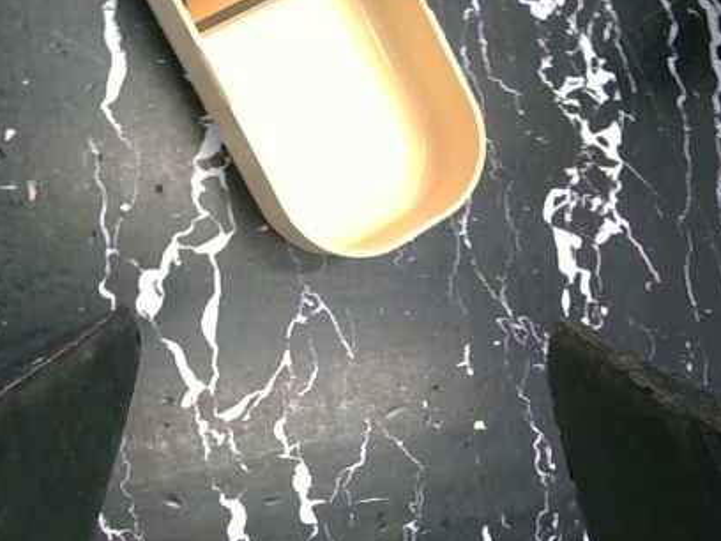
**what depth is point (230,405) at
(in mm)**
310

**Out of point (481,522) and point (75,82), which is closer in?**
point (75,82)

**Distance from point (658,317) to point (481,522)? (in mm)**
157

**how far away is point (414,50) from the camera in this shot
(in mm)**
313

